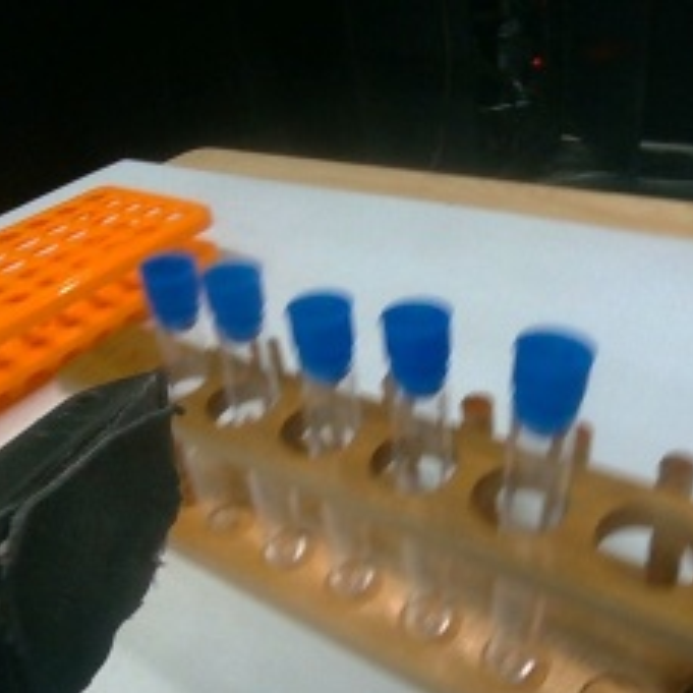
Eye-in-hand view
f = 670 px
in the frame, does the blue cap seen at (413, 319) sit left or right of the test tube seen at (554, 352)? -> Left.
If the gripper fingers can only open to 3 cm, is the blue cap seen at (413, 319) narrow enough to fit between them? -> Yes.
